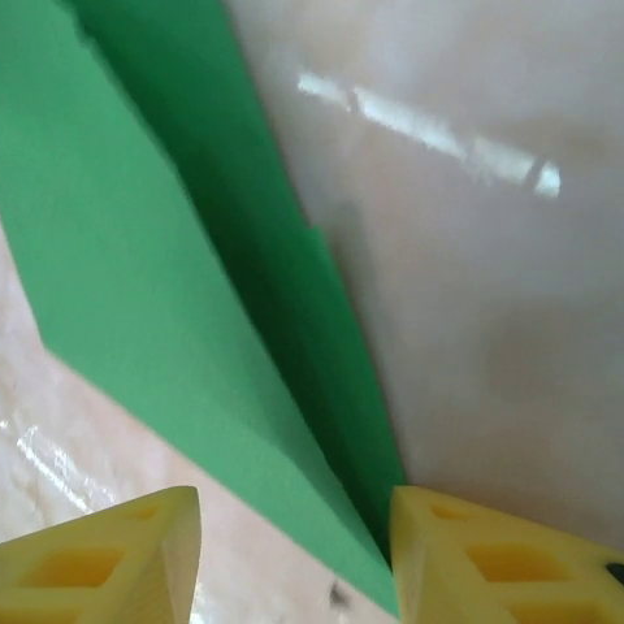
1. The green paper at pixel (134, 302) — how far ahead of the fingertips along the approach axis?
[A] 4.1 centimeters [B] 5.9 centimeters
[A]
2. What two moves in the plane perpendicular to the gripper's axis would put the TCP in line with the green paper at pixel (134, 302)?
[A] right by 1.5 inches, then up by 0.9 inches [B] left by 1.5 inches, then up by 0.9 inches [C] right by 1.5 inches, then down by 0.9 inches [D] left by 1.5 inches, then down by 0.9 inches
[B]
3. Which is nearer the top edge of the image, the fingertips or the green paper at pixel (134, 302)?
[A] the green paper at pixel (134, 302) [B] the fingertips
[A]
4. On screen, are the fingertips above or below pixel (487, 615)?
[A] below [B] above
[B]
